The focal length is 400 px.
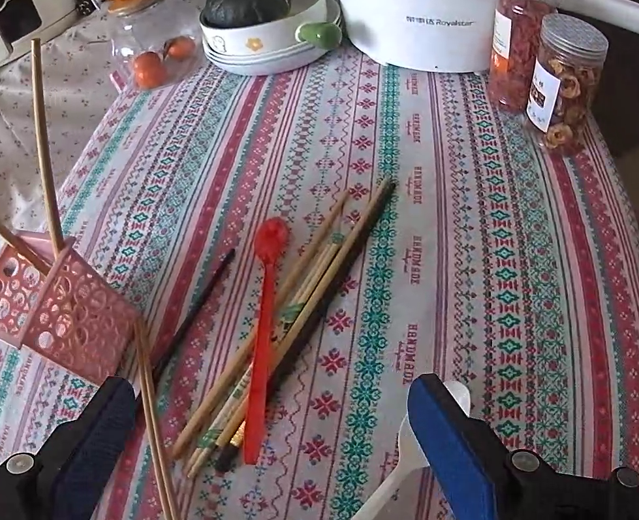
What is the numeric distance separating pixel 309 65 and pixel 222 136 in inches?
5.59

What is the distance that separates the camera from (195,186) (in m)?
0.348

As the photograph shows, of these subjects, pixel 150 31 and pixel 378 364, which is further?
pixel 150 31

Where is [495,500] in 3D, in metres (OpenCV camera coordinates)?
(0.036, 0.047, 0.064)

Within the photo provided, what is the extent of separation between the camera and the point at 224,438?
0.223m

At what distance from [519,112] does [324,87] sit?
202mm

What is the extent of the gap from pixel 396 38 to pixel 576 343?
1.040ft

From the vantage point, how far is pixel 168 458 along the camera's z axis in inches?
8.64

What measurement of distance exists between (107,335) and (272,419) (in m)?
0.129

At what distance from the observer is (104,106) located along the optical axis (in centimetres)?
60.7

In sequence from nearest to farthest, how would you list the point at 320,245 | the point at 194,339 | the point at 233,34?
1. the point at 194,339
2. the point at 320,245
3. the point at 233,34

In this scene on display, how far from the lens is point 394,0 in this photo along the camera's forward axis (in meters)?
0.316

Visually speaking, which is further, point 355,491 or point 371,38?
point 371,38

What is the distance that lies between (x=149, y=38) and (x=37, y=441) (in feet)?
1.517

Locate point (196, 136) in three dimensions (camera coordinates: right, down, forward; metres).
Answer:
(-0.124, -0.127, 0.386)

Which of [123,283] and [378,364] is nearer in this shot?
[378,364]

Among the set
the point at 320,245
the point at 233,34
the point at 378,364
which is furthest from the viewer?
the point at 233,34

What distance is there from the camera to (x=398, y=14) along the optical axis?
1.074ft

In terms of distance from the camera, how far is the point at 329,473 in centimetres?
21.0

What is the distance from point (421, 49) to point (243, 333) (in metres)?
0.314

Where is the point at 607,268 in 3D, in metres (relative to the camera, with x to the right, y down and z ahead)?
(0.220, 0.004, 0.247)

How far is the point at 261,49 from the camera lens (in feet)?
1.256

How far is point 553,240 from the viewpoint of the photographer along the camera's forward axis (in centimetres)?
26.9
